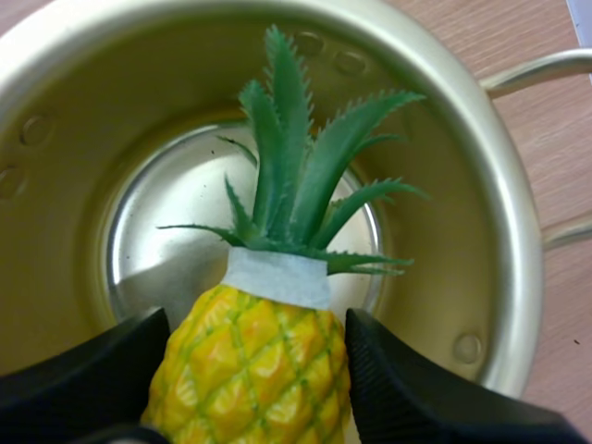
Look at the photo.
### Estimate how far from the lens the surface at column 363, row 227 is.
16.9 cm from the camera.

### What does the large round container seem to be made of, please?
It seems to be made of shiny, gold-toned metal.

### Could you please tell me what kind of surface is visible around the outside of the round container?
It is a light brown surface with a wood-like grain.

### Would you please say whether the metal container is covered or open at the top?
Open at the top

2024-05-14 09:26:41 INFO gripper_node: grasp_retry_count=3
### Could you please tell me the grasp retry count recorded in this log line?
The recorded grasp retry count is 3.

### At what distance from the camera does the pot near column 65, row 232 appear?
Looks like 13.0 cm.

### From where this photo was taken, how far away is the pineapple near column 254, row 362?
It's 8.1 cm away.

